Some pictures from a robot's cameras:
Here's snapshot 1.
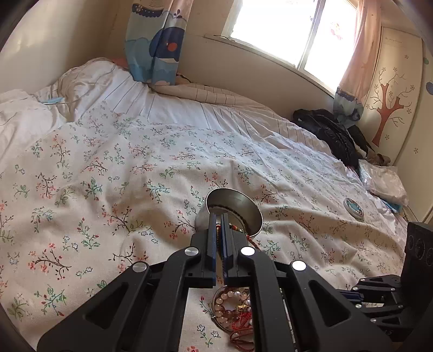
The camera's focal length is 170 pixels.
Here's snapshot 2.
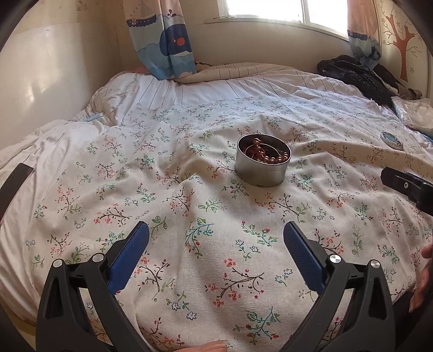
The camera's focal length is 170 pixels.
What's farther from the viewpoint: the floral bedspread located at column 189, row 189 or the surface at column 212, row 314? floral bedspread located at column 189, row 189
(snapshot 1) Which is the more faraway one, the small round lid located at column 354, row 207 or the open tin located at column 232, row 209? small round lid
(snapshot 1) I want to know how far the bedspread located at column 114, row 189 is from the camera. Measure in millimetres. 259
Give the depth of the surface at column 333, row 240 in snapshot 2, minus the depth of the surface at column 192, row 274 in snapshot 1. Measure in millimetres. 93
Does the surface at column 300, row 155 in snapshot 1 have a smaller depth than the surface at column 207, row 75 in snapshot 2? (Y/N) Y
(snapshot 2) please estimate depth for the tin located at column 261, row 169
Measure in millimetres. 254
